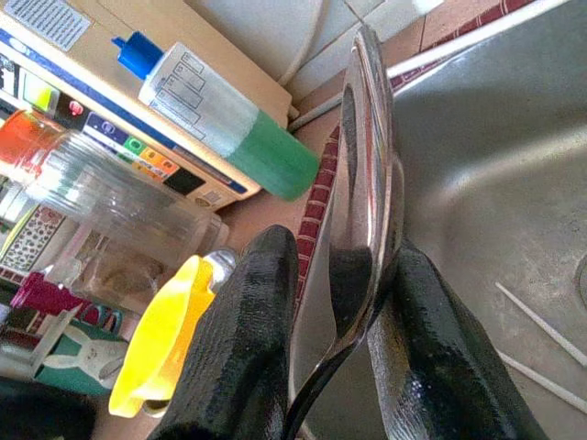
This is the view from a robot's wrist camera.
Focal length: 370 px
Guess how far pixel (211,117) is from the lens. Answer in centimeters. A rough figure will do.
about 31 centimeters
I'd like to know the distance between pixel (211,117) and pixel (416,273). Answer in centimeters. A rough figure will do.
about 27 centimeters
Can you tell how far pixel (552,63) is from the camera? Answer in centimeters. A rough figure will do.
about 28 centimeters
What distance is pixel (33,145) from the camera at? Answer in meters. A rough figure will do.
about 0.35 meters
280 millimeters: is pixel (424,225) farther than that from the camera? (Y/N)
Y
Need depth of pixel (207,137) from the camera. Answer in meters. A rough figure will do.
about 0.32 meters
